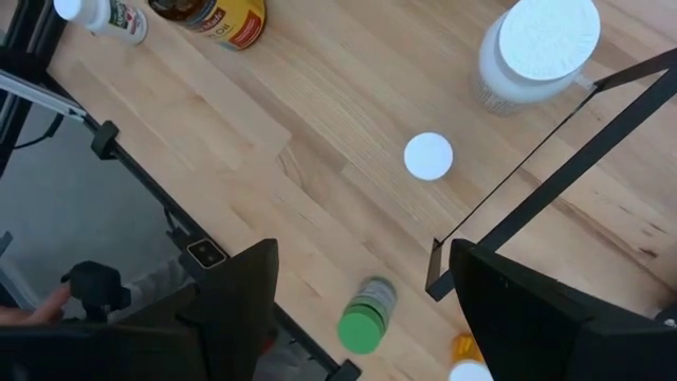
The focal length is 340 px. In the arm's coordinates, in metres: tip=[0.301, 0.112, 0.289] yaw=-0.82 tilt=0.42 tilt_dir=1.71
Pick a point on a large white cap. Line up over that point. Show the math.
Large white cap: pixel (428, 152)
Where the gripper would land: (434, 183)
Error right in the picture ≈ 0.000 m
Error up in the picture ≈ 0.031 m
Picture right, in the arm's axes = (cos(yaw), sin(yaw)) = (cos(-0.82), sin(-0.82)) = (0.682, -0.731)
Picture up, in the arm's axes = (-sin(yaw), cos(yaw)) = (0.731, 0.682)
Move = error right × picture right + error up × picture up = 0.000 × (0.682, -0.731) + 0.031 × (0.731, 0.682) = (0.023, 0.021) m
Goal = tip + move = (0.301, 0.112) + (0.023, 0.021) = (0.324, 0.133) m
Distance to move = √(0.023² + 0.021²) = 0.031 m
Lined up before the move (within 0.02 m)? 0.031 ≥ 0.02, so no
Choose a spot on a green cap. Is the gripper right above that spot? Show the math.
Green cap: pixel (361, 324)
Where the gripper would land: (434, 183)
Error right in the picture ≈ -0.062 m
Error up in the picture ≈ -0.137 m
Picture right, in the arm's axes = (cos(yaw), sin(yaw)) = (cos(-0.82), sin(-0.82)) = (0.682, -0.731)
Picture up, in the arm's axes = (-sin(yaw), cos(yaw)) = (0.731, 0.682)
Move = error right × picture right + error up × picture up = -0.062 × (0.682, -0.731) + (-0.137) × (0.731, 0.682) = (-0.142, -0.048) m
Goal = tip + move = (0.301, 0.112) + (-0.142, -0.048) = (0.159, 0.064) m
Distance to move = √((-0.142)² + (-0.048)²) = 0.150 m
Lined up (within 0.02 m)? 0.150 ≥ 0.02, so no
